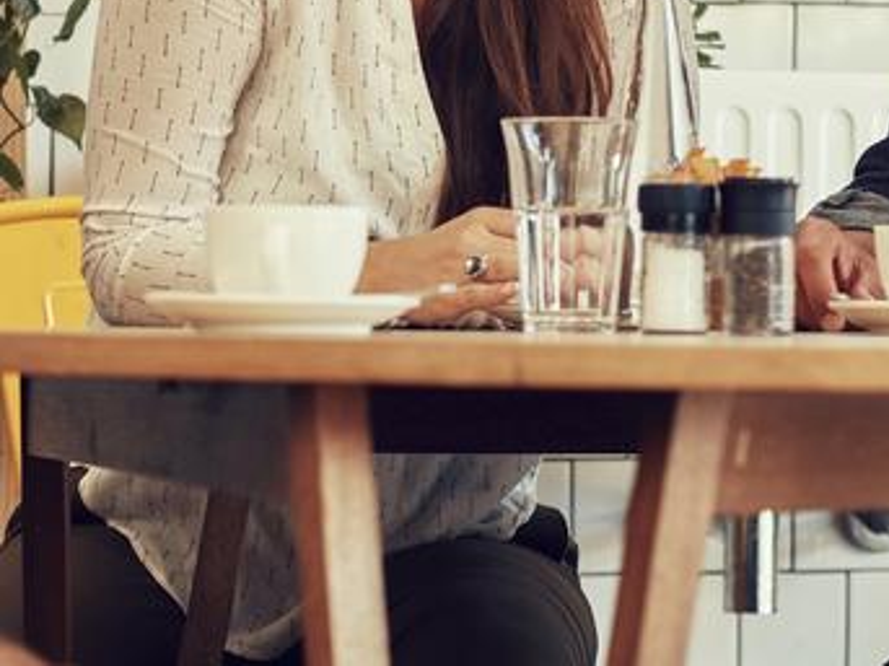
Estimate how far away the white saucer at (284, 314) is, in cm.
221.7
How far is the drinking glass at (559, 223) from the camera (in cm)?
244.7
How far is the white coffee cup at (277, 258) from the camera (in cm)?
229.0
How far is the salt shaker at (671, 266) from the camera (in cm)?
235.2
